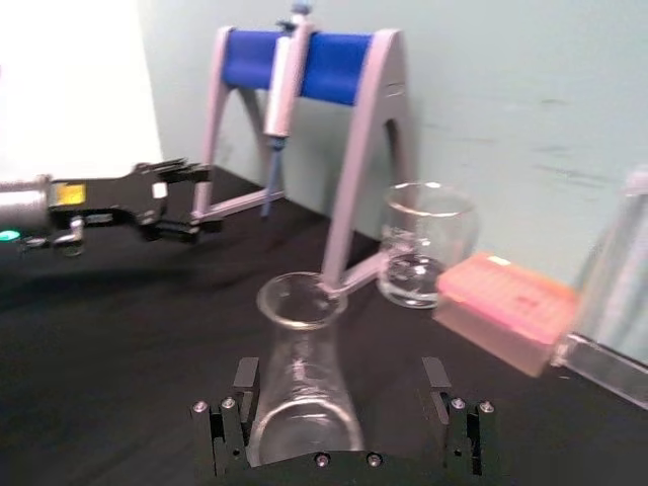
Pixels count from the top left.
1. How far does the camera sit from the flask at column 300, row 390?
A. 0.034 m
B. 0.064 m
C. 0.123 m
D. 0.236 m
D
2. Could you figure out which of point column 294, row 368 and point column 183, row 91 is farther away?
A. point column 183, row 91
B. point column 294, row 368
A
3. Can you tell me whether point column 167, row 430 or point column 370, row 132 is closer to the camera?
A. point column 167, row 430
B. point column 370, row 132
A
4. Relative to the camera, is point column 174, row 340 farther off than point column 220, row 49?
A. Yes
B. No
B
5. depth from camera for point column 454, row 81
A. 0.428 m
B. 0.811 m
A
